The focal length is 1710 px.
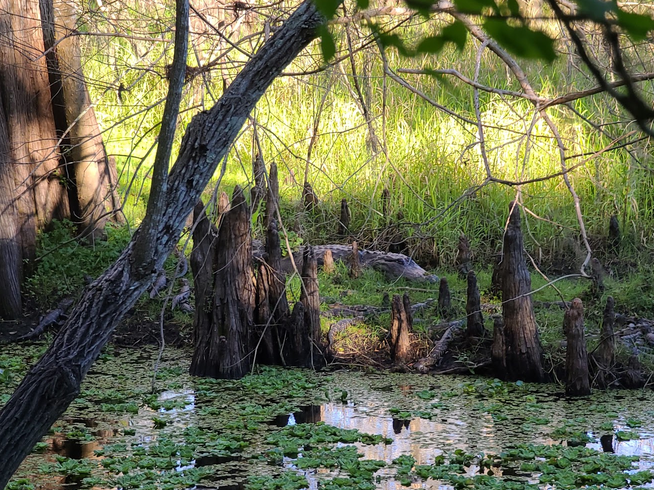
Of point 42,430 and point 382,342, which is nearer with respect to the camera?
point 42,430

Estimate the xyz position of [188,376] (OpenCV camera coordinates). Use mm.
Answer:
(-999, 954, 12398)

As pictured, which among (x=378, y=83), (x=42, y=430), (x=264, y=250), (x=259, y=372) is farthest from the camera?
(x=378, y=83)

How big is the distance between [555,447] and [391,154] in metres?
10.8

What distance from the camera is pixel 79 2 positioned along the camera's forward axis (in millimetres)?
15533

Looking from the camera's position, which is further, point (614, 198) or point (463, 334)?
point (614, 198)

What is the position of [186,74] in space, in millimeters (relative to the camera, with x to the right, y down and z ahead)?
(-739, -895, 9018)

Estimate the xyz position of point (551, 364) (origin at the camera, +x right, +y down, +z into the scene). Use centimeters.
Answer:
(159, 85, 1214)

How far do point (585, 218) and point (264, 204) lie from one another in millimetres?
3416

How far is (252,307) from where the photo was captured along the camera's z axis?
12.6 metres

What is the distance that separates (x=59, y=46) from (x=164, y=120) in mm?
9577

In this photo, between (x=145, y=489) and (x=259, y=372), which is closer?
(x=145, y=489)

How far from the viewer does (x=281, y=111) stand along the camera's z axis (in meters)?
22.0

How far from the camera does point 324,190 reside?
65.3 feet

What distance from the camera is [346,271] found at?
1633cm

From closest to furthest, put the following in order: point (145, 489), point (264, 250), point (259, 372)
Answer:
1. point (145, 489)
2. point (259, 372)
3. point (264, 250)

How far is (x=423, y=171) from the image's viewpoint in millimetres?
18526

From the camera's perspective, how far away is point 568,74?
12.6 metres

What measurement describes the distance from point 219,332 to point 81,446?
2.56 m

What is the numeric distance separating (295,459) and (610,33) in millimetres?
7442

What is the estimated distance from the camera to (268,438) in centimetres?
983

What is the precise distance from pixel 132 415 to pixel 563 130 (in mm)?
9608

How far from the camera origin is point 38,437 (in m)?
6.63
